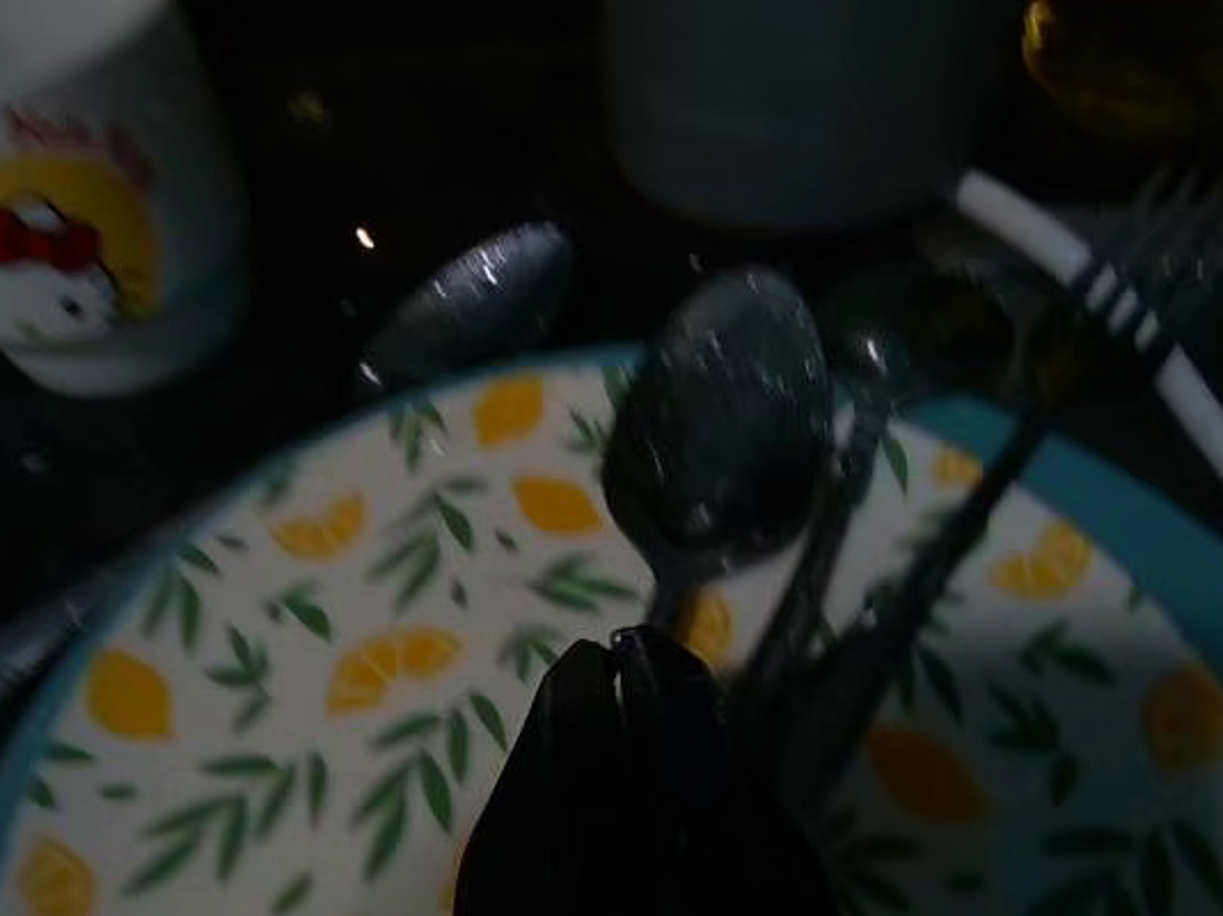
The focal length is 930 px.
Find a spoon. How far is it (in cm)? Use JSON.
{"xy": [717, 452], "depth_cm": 17.3}
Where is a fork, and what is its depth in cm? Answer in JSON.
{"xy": [1105, 337], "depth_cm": 17.9}
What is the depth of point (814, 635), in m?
0.156
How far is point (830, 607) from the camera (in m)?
0.159
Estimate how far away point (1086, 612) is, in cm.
15.1
